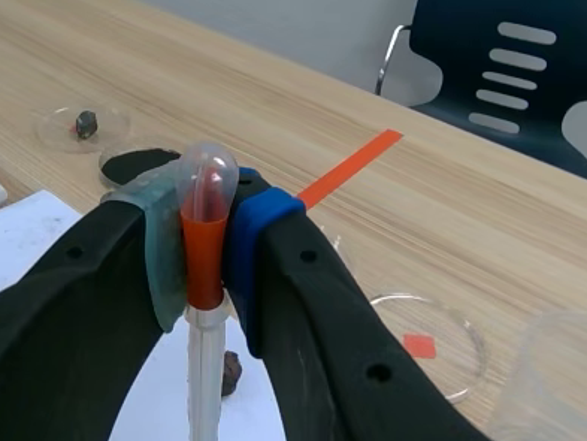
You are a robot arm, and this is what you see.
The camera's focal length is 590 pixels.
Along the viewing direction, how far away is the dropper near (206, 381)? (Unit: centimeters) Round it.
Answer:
13
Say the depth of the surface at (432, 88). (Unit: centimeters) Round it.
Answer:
139
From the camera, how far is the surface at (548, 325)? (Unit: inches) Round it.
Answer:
12
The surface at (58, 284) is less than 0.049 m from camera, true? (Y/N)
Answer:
N.
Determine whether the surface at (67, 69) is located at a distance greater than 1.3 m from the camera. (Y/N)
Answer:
N.
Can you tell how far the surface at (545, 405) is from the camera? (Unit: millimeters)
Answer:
280
